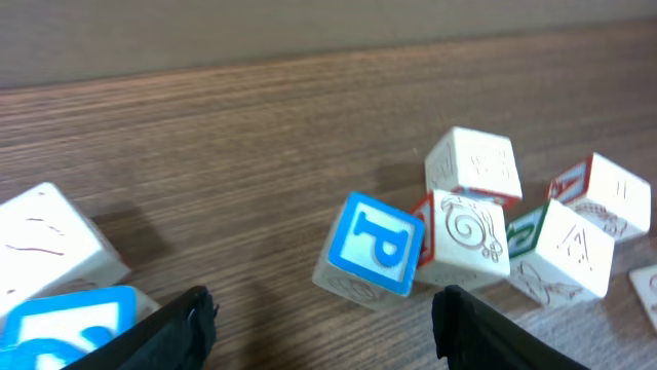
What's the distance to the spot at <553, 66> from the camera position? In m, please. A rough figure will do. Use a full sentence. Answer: The spot at <553, 66> appears at a camera distance of 0.26 m.
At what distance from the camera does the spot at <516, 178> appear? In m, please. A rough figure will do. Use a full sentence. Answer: The depth at the spot at <516, 178> is 0.15 m.
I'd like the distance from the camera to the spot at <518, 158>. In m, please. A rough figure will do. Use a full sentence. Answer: Along the camera's viewing axis, the spot at <518, 158> is 0.20 m out.
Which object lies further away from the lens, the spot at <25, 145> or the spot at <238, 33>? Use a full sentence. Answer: Between the spot at <25, 145> and the spot at <238, 33>, the one lying at greater depth is the spot at <238, 33>.
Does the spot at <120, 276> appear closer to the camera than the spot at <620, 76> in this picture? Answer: Yep.
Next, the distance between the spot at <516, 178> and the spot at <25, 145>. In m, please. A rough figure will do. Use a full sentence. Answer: The straight-line distance between the spot at <516, 178> and the spot at <25, 145> is 0.22 m.
